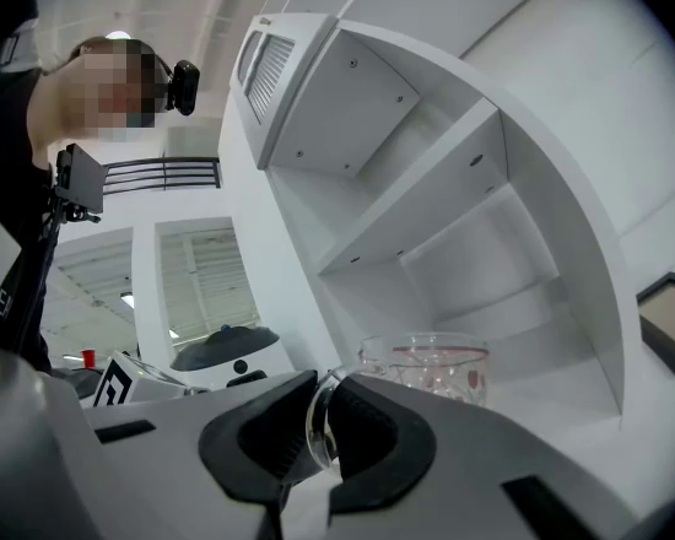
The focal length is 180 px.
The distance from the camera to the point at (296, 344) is ninety-eight centimetres.
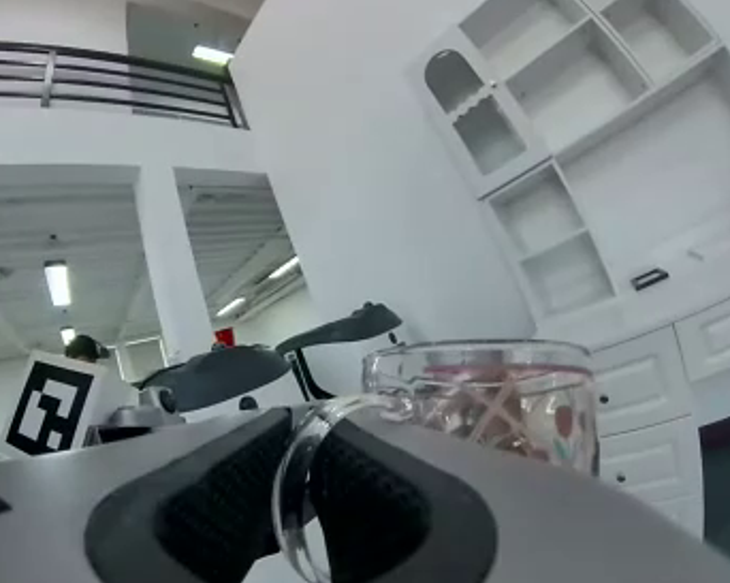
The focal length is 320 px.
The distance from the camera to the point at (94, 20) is one hundred eighty-five centimetres.
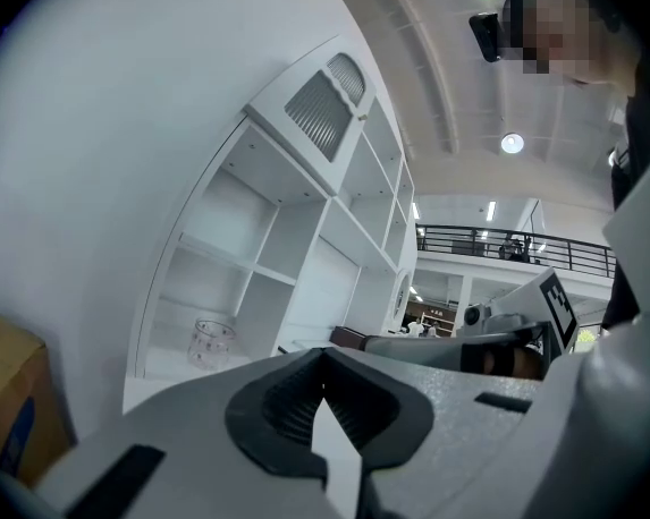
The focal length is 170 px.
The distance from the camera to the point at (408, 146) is four hundred twelve centimetres.
